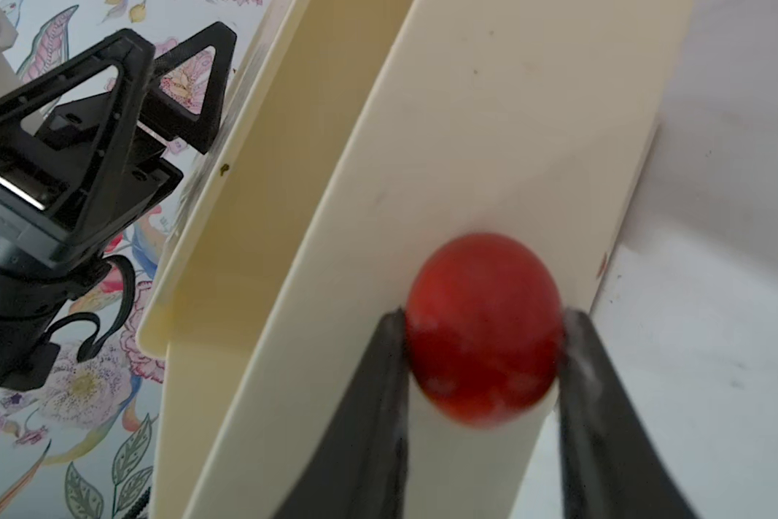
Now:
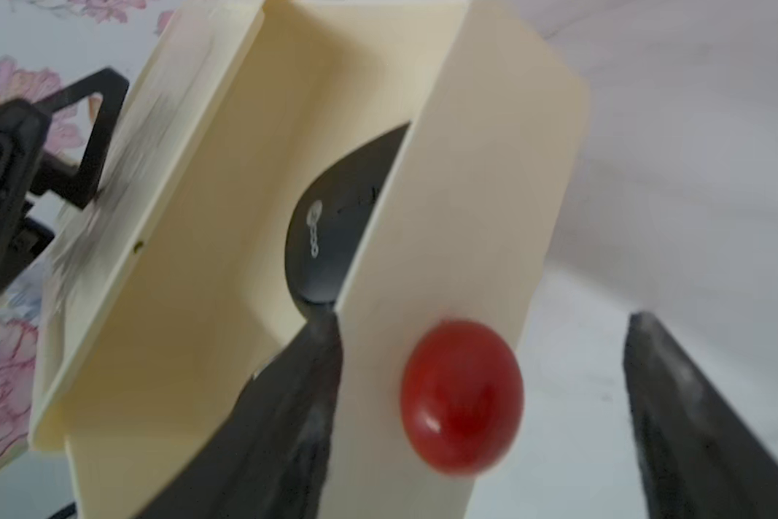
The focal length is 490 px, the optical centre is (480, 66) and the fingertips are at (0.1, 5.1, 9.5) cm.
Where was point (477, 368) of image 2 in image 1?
[503, 290]
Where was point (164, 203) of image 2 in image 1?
[252, 133]
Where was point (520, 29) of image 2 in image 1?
out of view
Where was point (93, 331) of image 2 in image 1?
[188, 244]
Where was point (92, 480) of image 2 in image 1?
[181, 383]
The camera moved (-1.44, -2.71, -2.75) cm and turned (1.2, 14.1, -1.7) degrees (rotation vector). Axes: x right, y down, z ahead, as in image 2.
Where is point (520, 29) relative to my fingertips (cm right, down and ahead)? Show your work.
Same point in image 1: out of view, so can't triangulate
Estimated depth: about 14.6 cm
Right of the camera = (x - centre x) * depth / focal length = (520 - 480) * 14.6 / 490 = 1.2 cm
Down from the camera = (y - centre y) * depth / focal length = (29 - 66) * 14.6 / 490 = -1.1 cm
From the fingertips = (right, down, depth) - fingertips = (1.2, -1.1, 14.6) - (0.1, 5.1, 9.5) = (1.1, -6.2, 5.1) cm
If I closed now, would that point be between the fingertips? no
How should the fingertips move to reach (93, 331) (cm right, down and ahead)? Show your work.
Same point in image 1: (188, 244)
Lens distortion: small
Corrected for the turn = (188, 244) rotated by (-1.2, -14.1, 1.7) degrees = (-19, 283)
Parallax in x = -19 - 93 = -112 px
Pixels from centre = -19 - 480 = -499 px
Depth = (focal length * move right - pixels from centre * move ahead) / parallax = (490 * (-1.44) - (-499) * (-2.75)) / (-112) = (-705.6 - 1372.25) / (-112) = -2077.85 / (-112) = 18.6 cm
Right of the camera: about -14.7 cm
Down from the camera: about 9.4 cm
From the fingertips = (right, down, depth) - fingertips = (-14.7, 9.4, 18.6) - (0.1, 5.1, 9.5) = (-14.8, 4.3, 9.1) cm
If I closed now, would that point be between the fingertips? no
